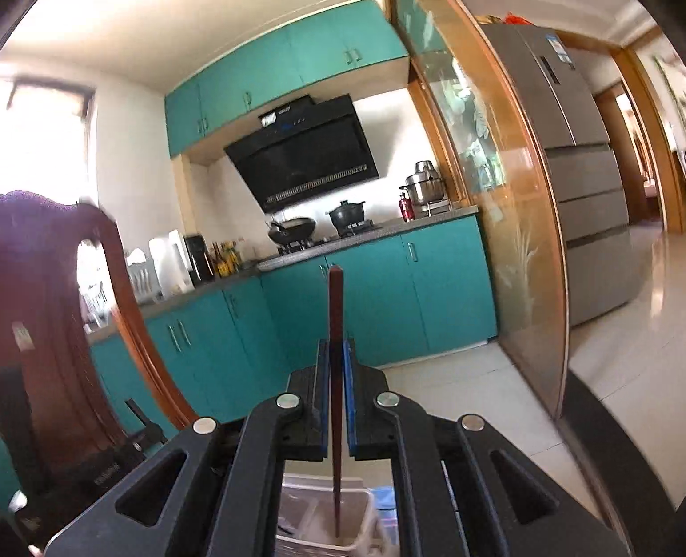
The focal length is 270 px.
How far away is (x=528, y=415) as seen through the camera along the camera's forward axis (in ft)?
2.720

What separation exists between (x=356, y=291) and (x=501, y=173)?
997 mm

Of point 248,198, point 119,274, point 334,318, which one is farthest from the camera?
point 248,198

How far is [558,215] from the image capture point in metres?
0.575

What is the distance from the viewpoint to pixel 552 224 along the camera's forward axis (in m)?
0.607

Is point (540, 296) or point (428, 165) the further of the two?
point (428, 165)

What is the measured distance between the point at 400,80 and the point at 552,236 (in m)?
1.712

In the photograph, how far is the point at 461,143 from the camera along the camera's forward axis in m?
1.277

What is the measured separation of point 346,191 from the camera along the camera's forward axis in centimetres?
200.2

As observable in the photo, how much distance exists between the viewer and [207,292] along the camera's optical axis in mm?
1148

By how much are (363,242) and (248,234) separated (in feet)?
3.736

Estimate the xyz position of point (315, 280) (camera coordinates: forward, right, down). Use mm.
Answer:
(1600, -159, 11)

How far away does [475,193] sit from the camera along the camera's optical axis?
53.54 inches

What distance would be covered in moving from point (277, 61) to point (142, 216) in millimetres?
1398

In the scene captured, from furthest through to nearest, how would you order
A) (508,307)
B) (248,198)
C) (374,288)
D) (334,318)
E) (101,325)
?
(248,198) → (374,288) → (508,307) → (101,325) → (334,318)

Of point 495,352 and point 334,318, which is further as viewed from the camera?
point 495,352

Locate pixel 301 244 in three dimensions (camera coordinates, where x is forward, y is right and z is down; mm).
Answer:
(1810, -273, -227)

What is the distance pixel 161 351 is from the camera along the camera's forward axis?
80.1cm

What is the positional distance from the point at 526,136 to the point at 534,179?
0.140 metres

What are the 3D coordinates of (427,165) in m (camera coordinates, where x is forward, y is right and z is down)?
(1.728, 0.587, -0.785)

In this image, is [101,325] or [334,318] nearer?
[334,318]

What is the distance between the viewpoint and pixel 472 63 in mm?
700

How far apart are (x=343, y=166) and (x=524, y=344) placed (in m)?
1.614
